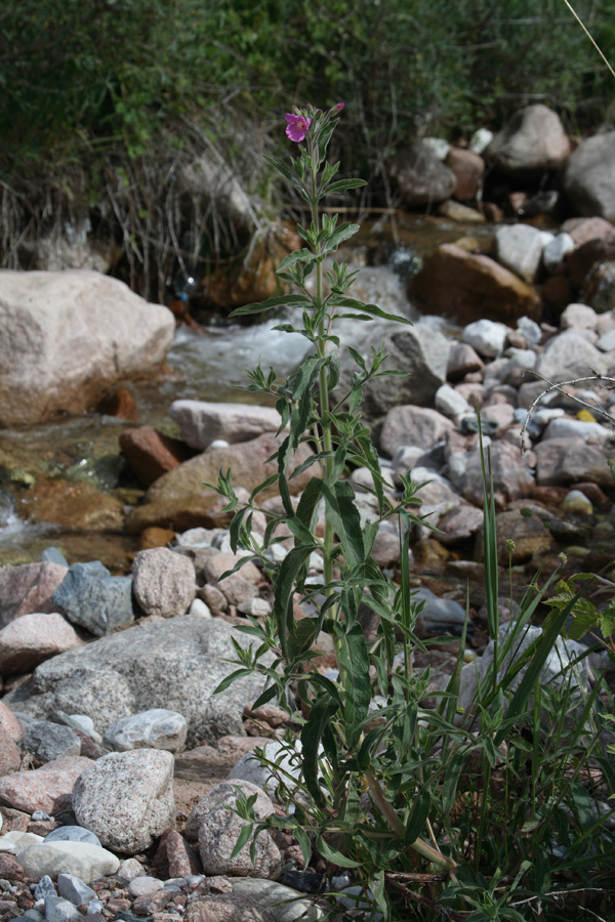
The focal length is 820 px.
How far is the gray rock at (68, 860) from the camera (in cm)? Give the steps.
Edges: (16, 857), (119, 865)
True span ≈ 20.3 cm
Span in the image = √((119 - 16)² + (865 - 857)²) = 103 px
Depth = focal length · true span / span in the image = 820 · 20.3 / 103 = 161.6 cm
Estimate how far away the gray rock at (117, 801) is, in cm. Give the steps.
Edges: (129, 750), (129, 854)
True span ≈ 22.8 cm
Span in the image = 854 - 750 = 104 px
Depth = focal length · true span / span in the image = 820 · 22.8 / 104 = 179.8 cm
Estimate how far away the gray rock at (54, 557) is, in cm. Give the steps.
Edges: (40, 556), (68, 563)
True span ≈ 13.7 cm
Span in the image = √((68 - 40)² + (563 - 556)²) = 29 px
Depth = focal length · true span / span in the image = 820 · 13.7 / 29 = 387.4 cm
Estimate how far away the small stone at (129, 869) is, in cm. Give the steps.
Edges: (117, 874), (142, 865)
True span ≈ 5.6 cm
Span in the image = √((142 - 117)² + (874 - 865)²) = 27 px
Depth = focal length · true span / span in the image = 820 · 5.6 / 27 = 170.1 cm
